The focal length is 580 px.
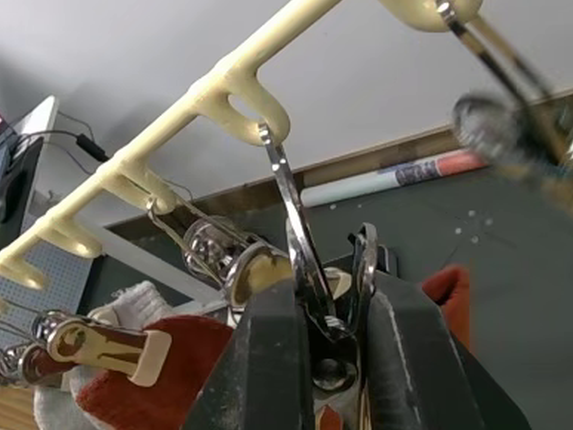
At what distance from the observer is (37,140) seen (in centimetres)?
109.3

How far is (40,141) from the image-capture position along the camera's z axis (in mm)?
1088

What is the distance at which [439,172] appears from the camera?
1.276 m

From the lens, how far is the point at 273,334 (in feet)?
0.255

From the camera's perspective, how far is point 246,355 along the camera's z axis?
0.074 meters

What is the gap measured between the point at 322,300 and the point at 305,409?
0.032 meters

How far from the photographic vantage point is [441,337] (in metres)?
0.076

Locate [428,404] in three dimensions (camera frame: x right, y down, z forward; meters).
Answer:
(0.016, 0.021, 0.066)

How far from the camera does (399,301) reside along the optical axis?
84 mm

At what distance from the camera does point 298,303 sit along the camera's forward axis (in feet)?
0.286

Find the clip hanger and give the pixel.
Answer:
(295, 20)

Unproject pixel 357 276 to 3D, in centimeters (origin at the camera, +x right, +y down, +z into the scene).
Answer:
(1.2, 1.1, 9.9)
